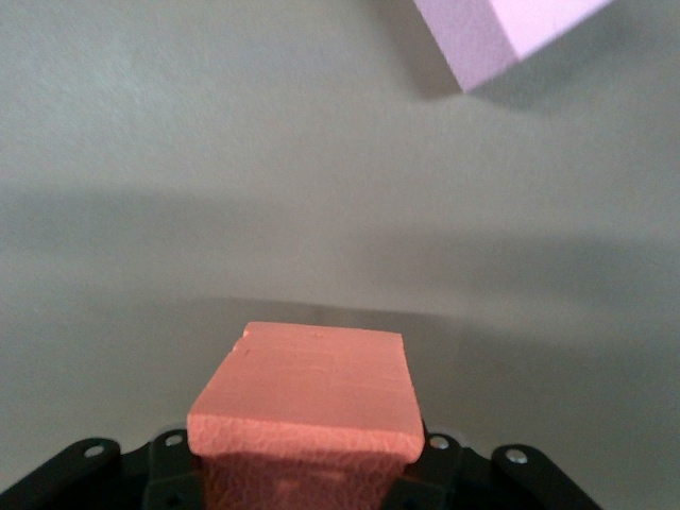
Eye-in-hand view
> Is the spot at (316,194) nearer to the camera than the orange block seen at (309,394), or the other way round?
The orange block seen at (309,394).
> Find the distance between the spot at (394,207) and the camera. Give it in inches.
8.2 inches.
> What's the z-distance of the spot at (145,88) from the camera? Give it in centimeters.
19.5 centimeters.
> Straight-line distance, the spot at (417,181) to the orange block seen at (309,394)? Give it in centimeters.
12.8 centimeters.
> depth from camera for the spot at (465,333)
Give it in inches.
8.8 inches.
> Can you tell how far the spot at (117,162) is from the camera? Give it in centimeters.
20.2 centimeters.
